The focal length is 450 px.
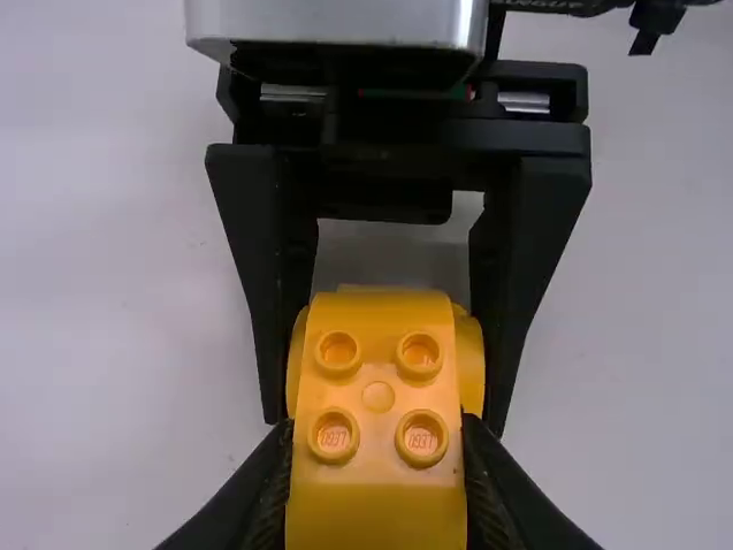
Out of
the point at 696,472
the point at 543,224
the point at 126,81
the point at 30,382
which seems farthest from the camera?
the point at 126,81

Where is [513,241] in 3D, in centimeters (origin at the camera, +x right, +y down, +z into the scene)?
(3.8, -0.9, 11.4)

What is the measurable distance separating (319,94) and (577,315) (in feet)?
0.397

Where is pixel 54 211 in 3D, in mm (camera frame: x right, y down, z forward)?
(-139, -29, 202)

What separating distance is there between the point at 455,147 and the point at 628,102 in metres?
0.195

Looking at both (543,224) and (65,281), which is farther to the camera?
(65,281)

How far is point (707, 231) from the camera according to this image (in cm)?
19.1

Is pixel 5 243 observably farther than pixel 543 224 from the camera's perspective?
Yes

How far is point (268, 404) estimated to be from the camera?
129mm

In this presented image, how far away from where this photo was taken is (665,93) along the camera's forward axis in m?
0.252

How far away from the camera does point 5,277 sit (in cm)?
18.1

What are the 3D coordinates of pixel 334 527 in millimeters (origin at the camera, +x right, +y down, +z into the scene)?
(-6, 45, 79)

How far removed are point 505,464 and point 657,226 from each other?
17.0cm

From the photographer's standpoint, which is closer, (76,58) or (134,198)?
(134,198)

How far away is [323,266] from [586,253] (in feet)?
0.357

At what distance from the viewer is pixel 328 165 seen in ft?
0.431

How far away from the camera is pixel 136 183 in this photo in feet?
0.695

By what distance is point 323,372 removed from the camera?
0.090m

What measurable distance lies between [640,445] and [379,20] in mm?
145

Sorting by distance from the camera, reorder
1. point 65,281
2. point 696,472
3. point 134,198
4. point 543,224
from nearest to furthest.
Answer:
point 543,224, point 696,472, point 65,281, point 134,198

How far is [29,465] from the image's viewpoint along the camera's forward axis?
0.139 meters

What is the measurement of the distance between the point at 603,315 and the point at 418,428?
0.115 m

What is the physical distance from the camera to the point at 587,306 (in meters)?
0.169
